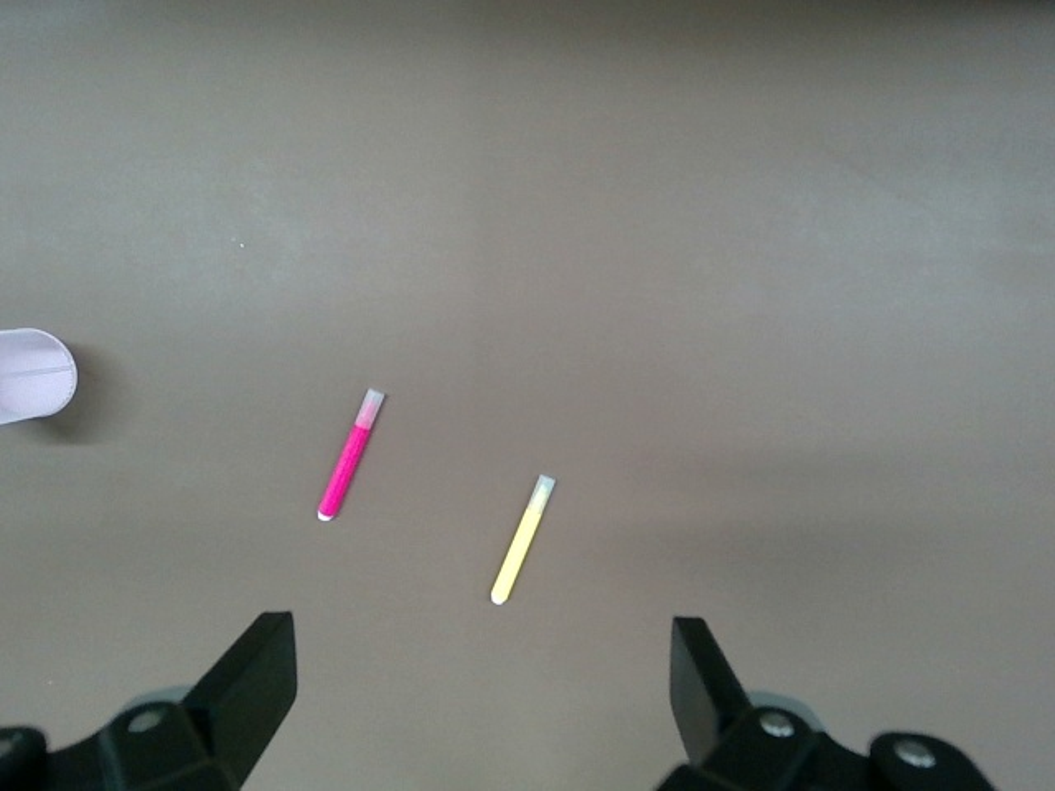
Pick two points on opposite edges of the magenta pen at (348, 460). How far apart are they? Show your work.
True span ~ 13.2 cm
Edges: (324, 519), (377, 392)
Span in pixels = sqrt((377 - 324)**2 + (519 - 392)**2) = 138 px
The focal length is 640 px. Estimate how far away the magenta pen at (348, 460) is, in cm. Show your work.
Depth = focal length * true span / span in pixels = 640 * 13.2 / 138 = 61.2 cm
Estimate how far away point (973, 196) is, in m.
0.58
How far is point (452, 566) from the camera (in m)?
0.62
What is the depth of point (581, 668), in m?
0.63
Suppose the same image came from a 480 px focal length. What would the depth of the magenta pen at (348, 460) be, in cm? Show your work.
Depth = focal length * true span / span in pixels = 480 * 13.2 / 138 = 45.9 cm
